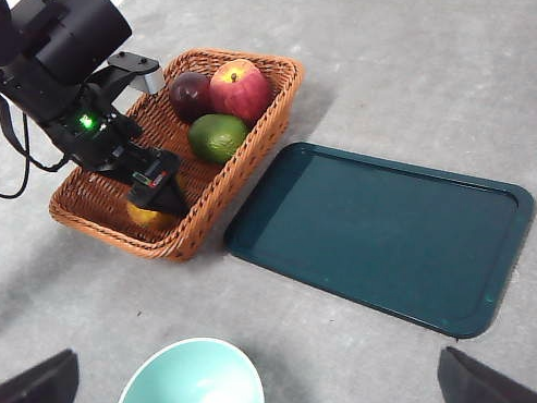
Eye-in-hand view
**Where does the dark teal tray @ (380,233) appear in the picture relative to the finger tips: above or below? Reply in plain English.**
In the picture, the dark teal tray @ (380,233) is above the finger tips.

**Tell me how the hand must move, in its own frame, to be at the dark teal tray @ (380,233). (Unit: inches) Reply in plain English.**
In the end effector's own frame, reaching the dark teal tray @ (380,233) takes a move of 4.6 inches to the right, 3.4 inches down and 13.3 inches forward.

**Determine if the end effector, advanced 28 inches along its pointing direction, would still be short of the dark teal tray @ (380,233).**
no

